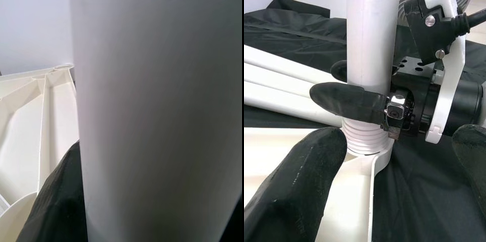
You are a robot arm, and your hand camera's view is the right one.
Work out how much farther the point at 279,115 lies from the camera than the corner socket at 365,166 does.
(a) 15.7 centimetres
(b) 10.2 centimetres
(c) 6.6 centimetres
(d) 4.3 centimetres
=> c
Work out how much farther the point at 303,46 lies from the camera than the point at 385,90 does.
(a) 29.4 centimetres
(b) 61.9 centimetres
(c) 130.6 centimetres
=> a
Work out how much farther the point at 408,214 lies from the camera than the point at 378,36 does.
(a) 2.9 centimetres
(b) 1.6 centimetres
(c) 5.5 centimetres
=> c
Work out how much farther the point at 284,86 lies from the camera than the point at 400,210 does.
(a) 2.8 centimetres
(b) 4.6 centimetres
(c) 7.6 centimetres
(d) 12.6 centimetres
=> c
